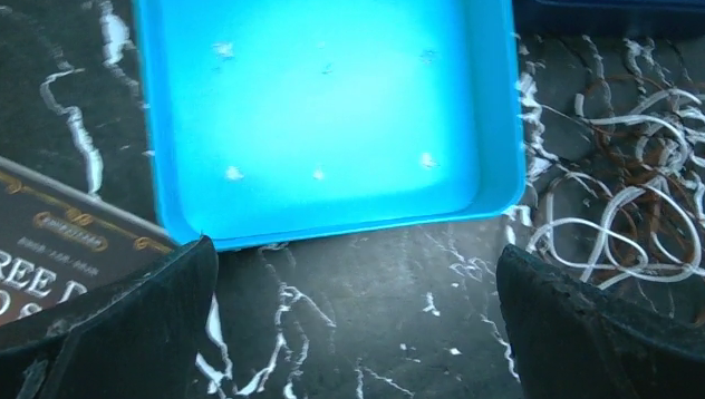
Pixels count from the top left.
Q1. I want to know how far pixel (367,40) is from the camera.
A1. about 29 cm

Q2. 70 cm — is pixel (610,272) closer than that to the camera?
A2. yes

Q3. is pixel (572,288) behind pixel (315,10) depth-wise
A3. no

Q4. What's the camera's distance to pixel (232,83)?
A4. about 28 cm

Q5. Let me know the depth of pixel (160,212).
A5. about 26 cm

